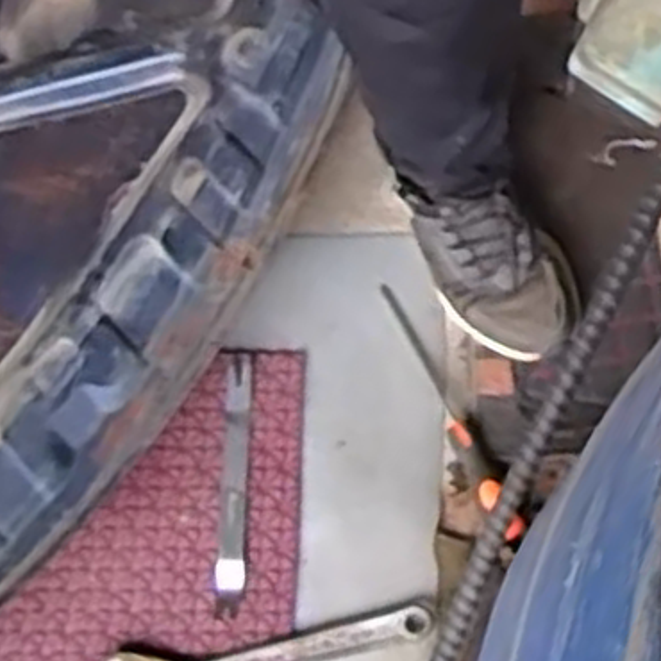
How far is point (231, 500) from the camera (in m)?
1.105
